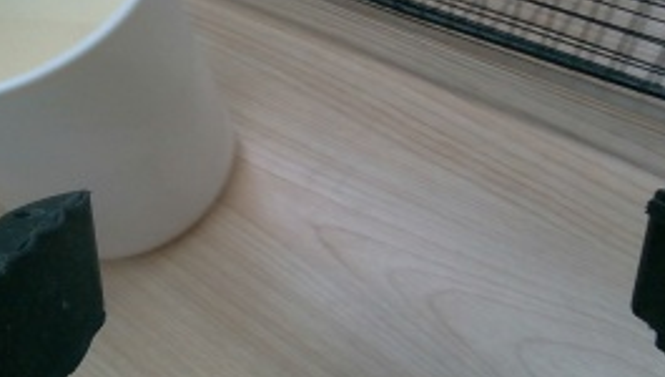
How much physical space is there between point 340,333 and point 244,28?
5.91 inches

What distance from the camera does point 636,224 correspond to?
0.184m

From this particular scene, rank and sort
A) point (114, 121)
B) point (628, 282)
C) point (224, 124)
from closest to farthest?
point (114, 121), point (628, 282), point (224, 124)

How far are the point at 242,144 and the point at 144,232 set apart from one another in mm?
57

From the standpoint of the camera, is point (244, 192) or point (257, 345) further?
point (244, 192)

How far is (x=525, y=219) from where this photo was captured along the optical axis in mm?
189

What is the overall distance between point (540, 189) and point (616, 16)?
0.312ft

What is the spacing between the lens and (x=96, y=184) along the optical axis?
15.1 centimetres

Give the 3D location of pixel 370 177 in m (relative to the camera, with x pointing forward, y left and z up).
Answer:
(0.204, -0.014, 0.004)

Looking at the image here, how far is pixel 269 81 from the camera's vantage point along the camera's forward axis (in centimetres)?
23.4

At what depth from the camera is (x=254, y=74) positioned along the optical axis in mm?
237

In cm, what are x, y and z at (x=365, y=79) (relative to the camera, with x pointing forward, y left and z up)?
(22.9, -1.4, 4.6)

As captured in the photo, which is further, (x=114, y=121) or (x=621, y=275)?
(x=621, y=275)

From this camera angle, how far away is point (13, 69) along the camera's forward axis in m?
0.176

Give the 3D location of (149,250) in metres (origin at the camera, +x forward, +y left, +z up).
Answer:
(0.188, 0.064, -0.021)

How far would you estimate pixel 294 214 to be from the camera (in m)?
0.199

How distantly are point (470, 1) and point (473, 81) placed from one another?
0.144ft

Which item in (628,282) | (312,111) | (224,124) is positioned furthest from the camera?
(312,111)

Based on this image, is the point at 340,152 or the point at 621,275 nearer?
the point at 621,275

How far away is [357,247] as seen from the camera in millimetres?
190

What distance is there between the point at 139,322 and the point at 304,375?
0.195 feet

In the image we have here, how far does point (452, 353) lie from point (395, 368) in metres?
0.018

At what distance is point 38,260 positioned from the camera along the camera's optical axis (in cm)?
6.9
